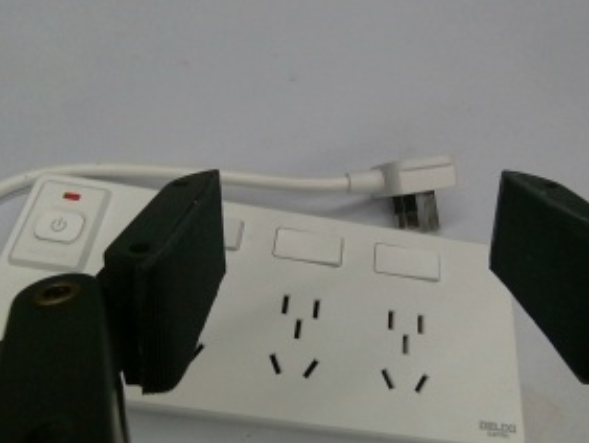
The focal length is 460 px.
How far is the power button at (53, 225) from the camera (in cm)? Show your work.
Physical size ≈ 1.8 cm
Endpoints: (37, 223), (82, 229)
Size in pixels = sqrt((82 - 37)^2 + (229 - 223)^2) = 45 px
Distance = focal length * physical size / size in pixels = 460 * 1.8 / 45 = 18.4 cm
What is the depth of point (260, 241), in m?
0.195
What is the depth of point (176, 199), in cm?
8.9
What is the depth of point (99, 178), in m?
0.222
